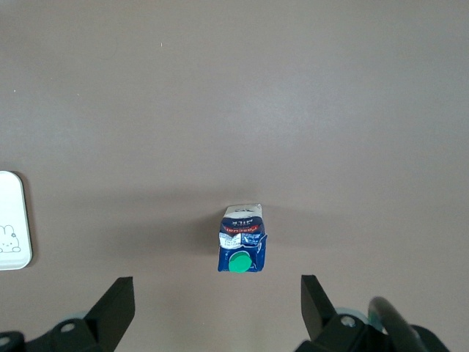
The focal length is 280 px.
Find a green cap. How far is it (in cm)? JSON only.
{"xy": [237, 262], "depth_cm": 41.6}
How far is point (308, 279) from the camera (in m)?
0.157
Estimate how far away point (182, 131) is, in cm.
59.8
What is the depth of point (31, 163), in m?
0.611
